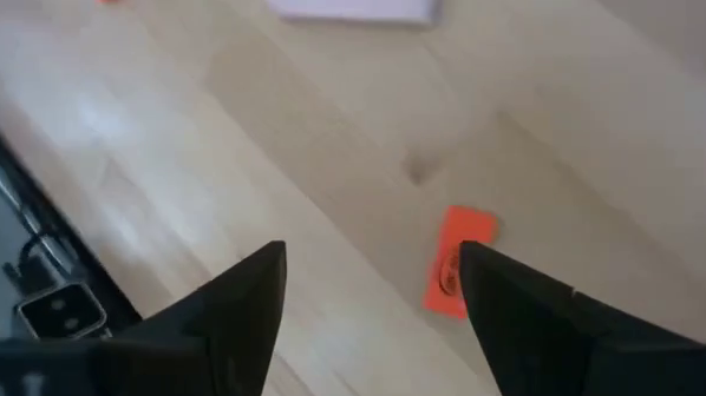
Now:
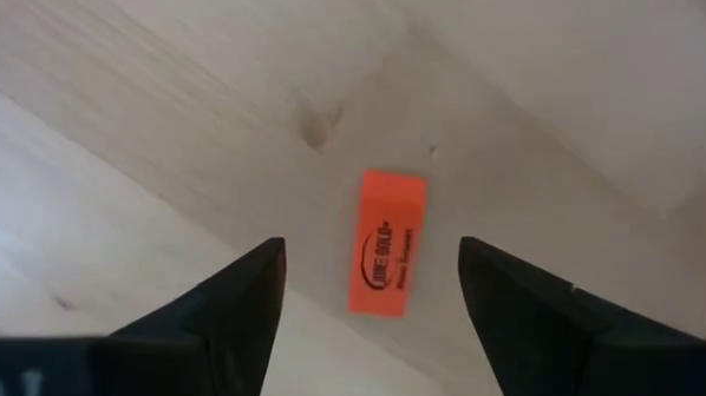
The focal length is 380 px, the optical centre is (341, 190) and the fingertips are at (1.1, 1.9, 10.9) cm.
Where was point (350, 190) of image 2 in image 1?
[438, 218]
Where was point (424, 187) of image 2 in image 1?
[493, 221]
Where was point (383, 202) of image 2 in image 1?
[459, 229]
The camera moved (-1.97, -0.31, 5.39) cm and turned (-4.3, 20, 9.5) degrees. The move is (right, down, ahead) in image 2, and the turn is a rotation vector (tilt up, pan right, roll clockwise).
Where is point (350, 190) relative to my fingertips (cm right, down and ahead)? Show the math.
Match in image 1: (438, 218)
Lens distortion: small
Corrected for the turn = (438, 218) rotated by (4.3, -20, -9.5) degrees = (305, 184)
Shift in x = 305 - 350 = -45 px
Pixels from centre = 305 - 341 = -36 px
Depth = (focal length * move right - pixels from centre * move ahead) / shift = (380 * (-1.97) - (-36) * 5.39) / (-45) = (-748.6 - (-194.04)) / (-45) = -554.56 / (-45) = 12.3 cm
Right of the camera = (x - centre x) * depth / focal length = (350 - 341) * 12.3 / 380 = 0.3 cm
Down from the camera = (y - centre y) * depth / focal length = (190 - 190) * 12.3 / 380 = 0.0 cm
From the fingertips = (right, down, depth) - fingertips = (0.3, 0.0, 12.3) - (1.1, 1.9, 10.9) = (-0.8, -1.9, 1.4) cm
Between the fingers? no
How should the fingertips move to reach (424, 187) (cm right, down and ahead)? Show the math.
Match in image 1: (493, 221)
Lens distortion: small
Corrected for the turn = (493, 221) rotated by (4.3, -20, -9.5) degrees = (354, 178)
Shift in x = 354 - 424 = -70 px
Pixels from centre = 354 - 341 = 13 px
Depth = (focal length * move right - pixels from centre * move ahead) / shift = (380 * (-1.97) - 13 * 5.39) / (-70) = (-748.6 - 70.07) / (-70) = -818.67 / (-70) = 11.7 cm
Right of the camera = (x - centre x) * depth / focal length = (424 - 341) * 11.7 / 380 = 2.6 cm
Down from the camera = (y - centre y) * depth / focal length = (187 - 190) * 11.7 / 380 = -0.1 cm
From the fingertips = (right, down, depth) - fingertips = (2.6, -0.1, 11.7) - (1.1, 1.9, 10.9) = (1.5, -2.0, 0.8) cm
Between the fingers? maybe
